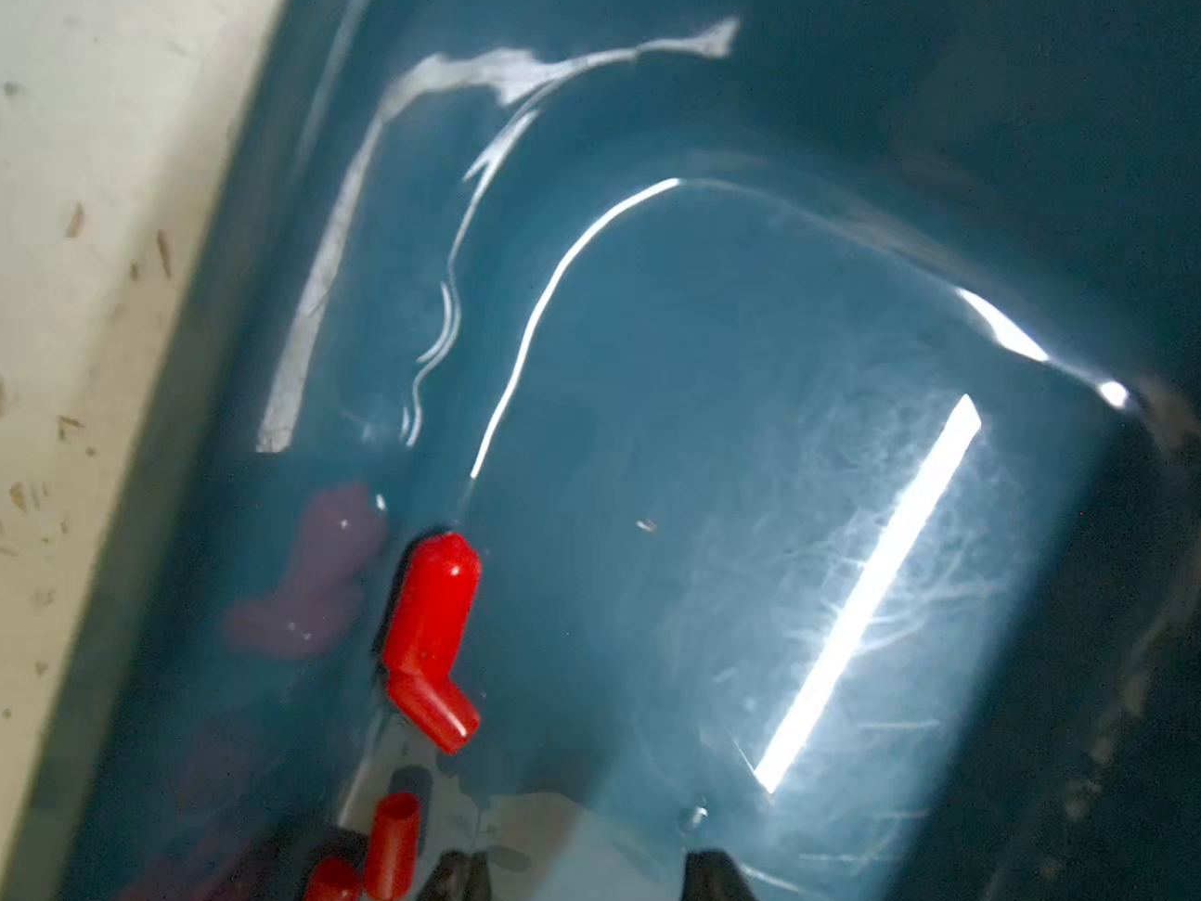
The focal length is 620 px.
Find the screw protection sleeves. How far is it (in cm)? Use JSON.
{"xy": [432, 604], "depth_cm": 10.9}
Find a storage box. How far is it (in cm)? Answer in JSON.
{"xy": [761, 442], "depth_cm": 11.0}
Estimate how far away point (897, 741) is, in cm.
12.3
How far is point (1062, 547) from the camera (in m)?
0.115
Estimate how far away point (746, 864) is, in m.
0.126
